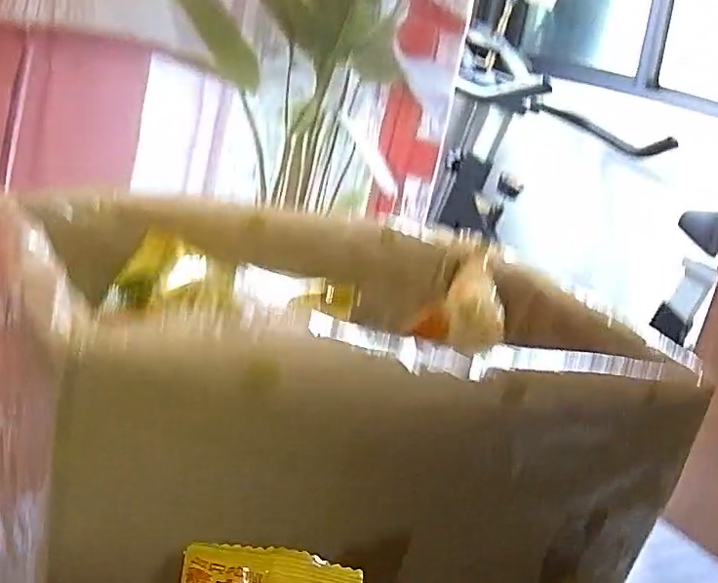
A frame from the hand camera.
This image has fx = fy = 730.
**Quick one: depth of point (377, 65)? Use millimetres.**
The camera is 736 millimetres from point (377, 65).

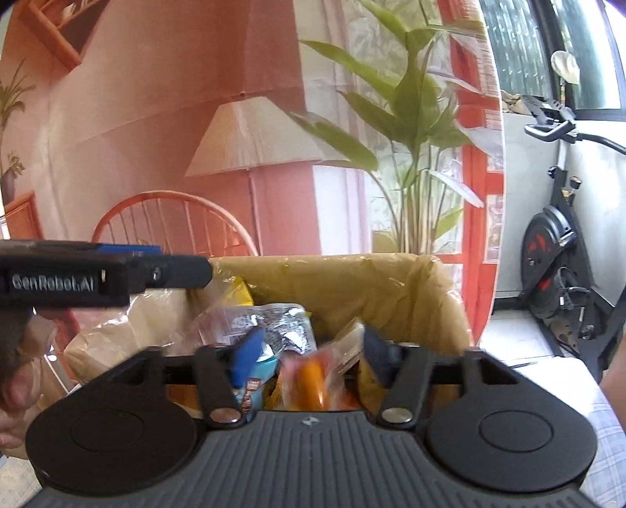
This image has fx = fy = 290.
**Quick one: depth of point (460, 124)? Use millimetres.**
The camera is 460 millimetres from point (460, 124).

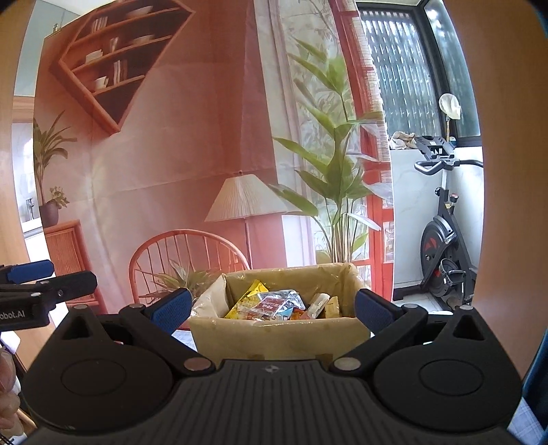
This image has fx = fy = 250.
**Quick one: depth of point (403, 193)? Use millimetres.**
The camera is 1681 millimetres from point (403, 193).

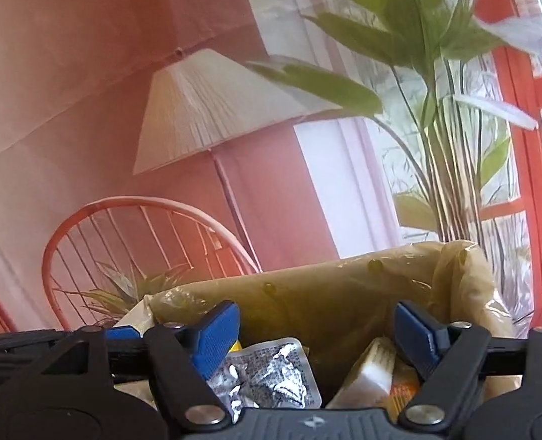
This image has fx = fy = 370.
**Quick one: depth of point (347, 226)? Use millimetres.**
The camera is 503 millimetres from point (347, 226).

